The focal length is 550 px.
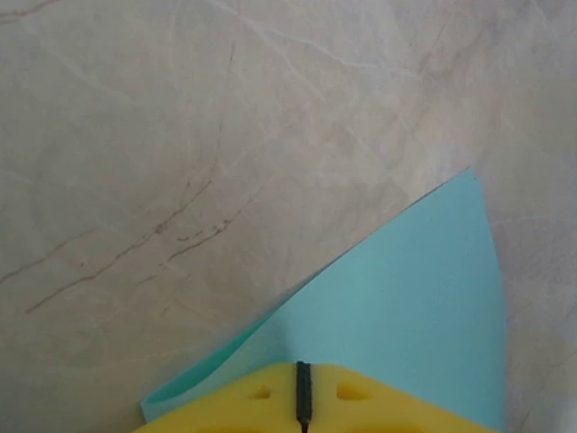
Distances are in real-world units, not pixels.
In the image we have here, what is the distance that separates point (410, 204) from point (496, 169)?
1.55 inches

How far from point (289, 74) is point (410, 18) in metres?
0.035

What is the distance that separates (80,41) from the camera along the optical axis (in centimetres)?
6.4

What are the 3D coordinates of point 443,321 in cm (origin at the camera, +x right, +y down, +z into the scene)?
(3.7, 2.5, 13.2)

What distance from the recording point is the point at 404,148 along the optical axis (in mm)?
112

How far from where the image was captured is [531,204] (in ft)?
0.524

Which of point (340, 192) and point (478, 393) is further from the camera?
point (478, 393)

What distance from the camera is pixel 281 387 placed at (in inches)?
3.20

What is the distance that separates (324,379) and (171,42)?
0.175ft

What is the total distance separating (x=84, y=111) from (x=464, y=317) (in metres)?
0.108

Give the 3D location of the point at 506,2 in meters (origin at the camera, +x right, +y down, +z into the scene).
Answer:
(0.055, -0.054, 0.134)

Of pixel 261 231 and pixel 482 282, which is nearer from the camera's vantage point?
pixel 261 231

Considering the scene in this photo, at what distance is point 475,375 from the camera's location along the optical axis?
5.85 inches

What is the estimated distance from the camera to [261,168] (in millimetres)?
86

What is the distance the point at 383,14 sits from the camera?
10.1cm

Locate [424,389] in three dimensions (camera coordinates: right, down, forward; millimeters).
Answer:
(32, 41, 131)

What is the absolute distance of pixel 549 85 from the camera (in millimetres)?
158

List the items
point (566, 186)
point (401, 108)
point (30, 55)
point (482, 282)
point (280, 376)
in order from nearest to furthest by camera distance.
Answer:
point (30, 55) → point (280, 376) → point (401, 108) → point (482, 282) → point (566, 186)

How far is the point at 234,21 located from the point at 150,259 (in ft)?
0.118

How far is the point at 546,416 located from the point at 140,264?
0.569ft

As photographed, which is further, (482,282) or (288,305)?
(482,282)

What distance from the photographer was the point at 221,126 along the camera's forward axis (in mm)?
80

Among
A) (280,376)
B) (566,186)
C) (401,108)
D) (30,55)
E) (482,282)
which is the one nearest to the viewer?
(30,55)
